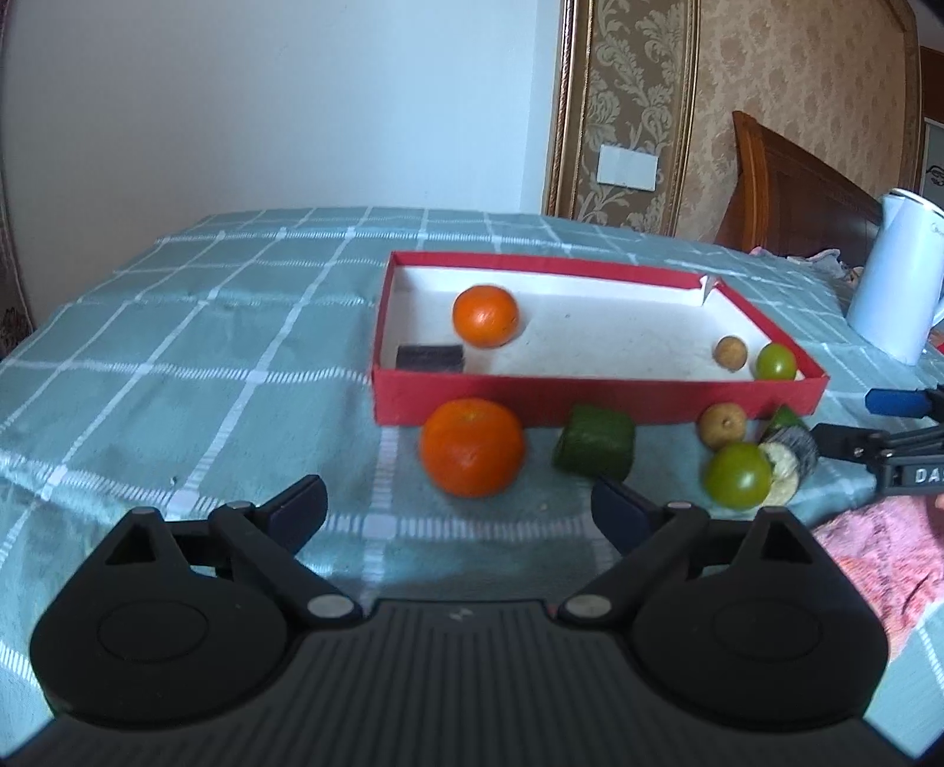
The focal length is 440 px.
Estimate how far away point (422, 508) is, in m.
0.17
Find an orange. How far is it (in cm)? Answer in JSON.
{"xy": [470, 441], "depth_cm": 17.0}
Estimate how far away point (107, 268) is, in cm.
70.0
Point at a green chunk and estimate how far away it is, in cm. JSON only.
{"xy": [597, 438], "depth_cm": 18.2}
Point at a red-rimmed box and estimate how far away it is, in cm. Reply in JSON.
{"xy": [620, 337], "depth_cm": 31.7}
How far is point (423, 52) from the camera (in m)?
0.70
